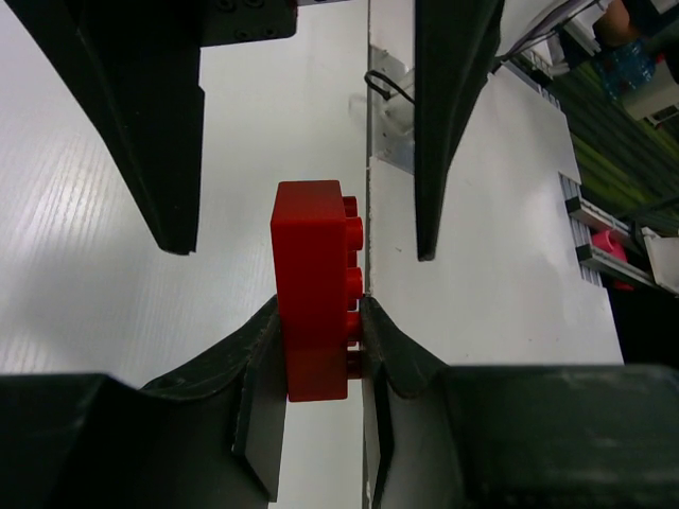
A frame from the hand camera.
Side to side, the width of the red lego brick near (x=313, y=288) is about 24 millimetres.
